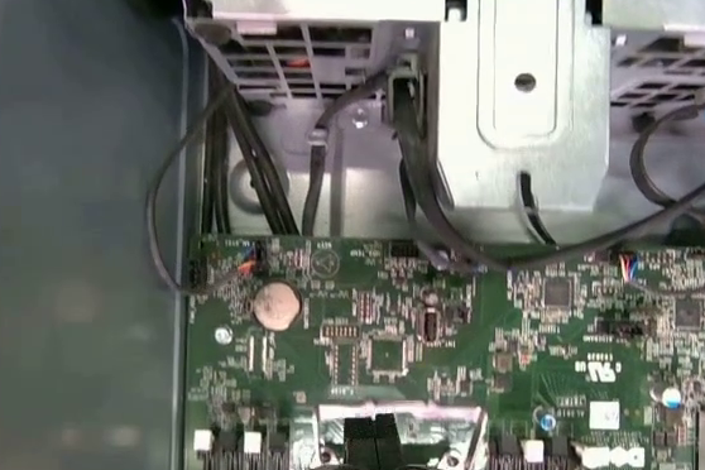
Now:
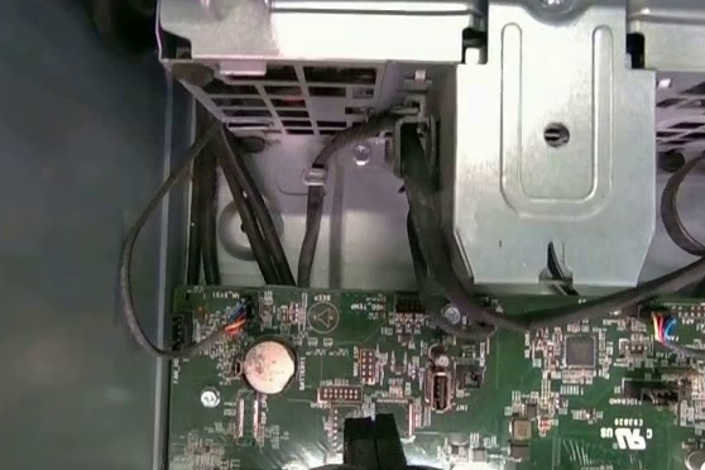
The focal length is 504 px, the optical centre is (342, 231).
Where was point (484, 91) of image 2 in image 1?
[463, 45]
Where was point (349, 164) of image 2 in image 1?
[348, 127]
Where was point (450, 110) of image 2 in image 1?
[435, 62]
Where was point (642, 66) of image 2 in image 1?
[600, 23]
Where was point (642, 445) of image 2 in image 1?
[612, 377]
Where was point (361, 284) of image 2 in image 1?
[360, 234]
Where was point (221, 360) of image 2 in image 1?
[233, 301]
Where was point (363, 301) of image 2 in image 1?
[361, 248]
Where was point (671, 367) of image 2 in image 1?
[639, 307]
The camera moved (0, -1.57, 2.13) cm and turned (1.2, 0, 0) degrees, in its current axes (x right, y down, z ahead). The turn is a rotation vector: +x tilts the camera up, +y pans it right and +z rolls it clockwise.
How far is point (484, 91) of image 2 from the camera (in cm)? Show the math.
In image 1: (463, 45)
Lens distortion: small
Corrected for the turn = (463, 45) rotated by (-1.2, 0, 0) degrees = (462, 57)
Disparity in y = 57 − 91 = -34 px
Pixels from centre = 57 − 231 = -174 px
Depth = (focal length × move down − pixels from centre × move ahead) / disparity = (504 × (-1.57) − (-174) × 2.13) / (-34) = (-791.28 − (-370.62)) / (-34) = -420.66 / (-34) = 12.4 cm
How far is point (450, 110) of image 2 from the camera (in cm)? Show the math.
In image 1: (435, 62)
Lens distortion: small
Corrected for the turn = (435, 62) rotated by (-1.2, 0, 0) degrees = (434, 74)
Disparity in y = 74 − 110 = -36 px
Pixels from centre = 74 − 231 = -157 px
Depth = (focal length × move down − pixels from centre × move ahead) / disparity = (504 × (-1.57) − (-157) × 2.13) / (-36) = (-791.28 − (-334.41)) / (-36) = -456.87 / (-36) = 12.7 cm
